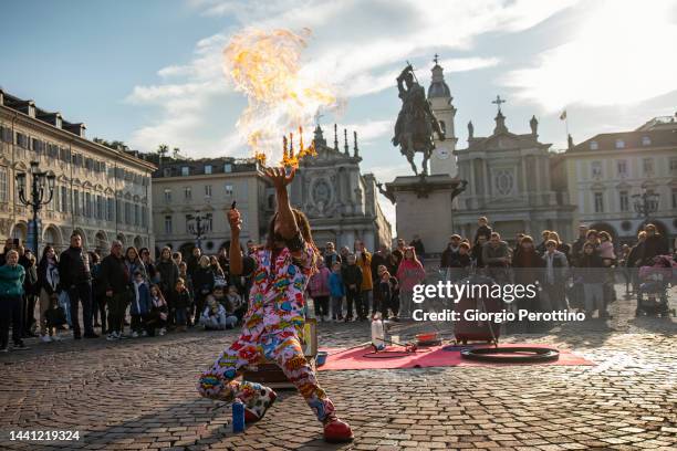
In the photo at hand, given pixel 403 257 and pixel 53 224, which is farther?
pixel 53 224

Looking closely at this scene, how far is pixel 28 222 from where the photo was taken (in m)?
44.1

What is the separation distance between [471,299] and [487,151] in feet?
213

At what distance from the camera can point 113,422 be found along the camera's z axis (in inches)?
225

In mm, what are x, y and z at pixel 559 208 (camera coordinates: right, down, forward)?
(24101, -1873, 69125)

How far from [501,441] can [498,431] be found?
27 centimetres

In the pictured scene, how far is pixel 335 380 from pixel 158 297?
8034 millimetres

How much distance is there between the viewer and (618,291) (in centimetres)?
2327

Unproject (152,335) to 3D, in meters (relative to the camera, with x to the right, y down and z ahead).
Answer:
(-4.20, 2.48, 14.25)

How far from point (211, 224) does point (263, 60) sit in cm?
6967

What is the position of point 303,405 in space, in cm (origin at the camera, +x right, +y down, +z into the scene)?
(-34, 177, 622)

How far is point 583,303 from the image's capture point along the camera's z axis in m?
14.6

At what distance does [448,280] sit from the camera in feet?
47.6

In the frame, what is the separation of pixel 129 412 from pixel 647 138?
77320 millimetres

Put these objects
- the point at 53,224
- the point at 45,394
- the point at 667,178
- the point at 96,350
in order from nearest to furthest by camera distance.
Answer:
the point at 45,394 < the point at 96,350 < the point at 53,224 < the point at 667,178

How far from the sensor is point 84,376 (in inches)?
336

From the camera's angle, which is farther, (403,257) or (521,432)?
(403,257)

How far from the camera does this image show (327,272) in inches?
656

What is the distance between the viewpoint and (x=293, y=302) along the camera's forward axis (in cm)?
504

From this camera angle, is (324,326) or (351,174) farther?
(351,174)

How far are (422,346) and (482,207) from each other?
61747mm

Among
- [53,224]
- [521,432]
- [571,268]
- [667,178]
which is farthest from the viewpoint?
[667,178]

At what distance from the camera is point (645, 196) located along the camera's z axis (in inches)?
1478
